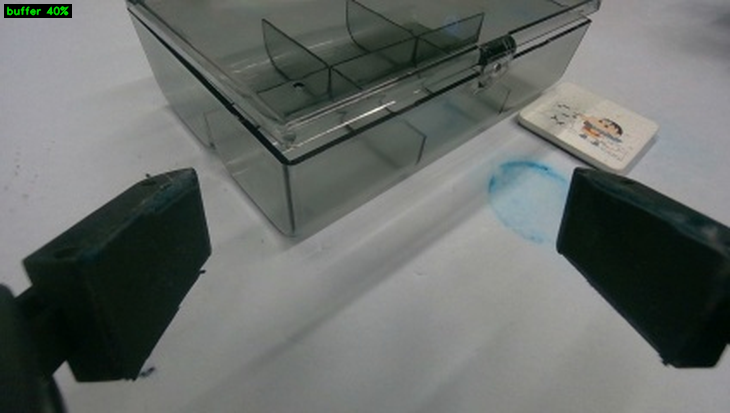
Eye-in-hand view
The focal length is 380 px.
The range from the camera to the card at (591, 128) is 19.5cm.
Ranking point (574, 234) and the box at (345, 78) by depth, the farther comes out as the box at (345, 78).
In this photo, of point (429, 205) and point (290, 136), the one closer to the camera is point (290, 136).
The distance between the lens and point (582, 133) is 19.2cm.
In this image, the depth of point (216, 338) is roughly 11.7cm.
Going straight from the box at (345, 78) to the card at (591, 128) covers 13.1cm.
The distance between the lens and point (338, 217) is 14.9cm.
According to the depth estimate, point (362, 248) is 14.3cm from the camera.
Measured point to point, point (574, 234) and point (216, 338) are 10.5cm apart.
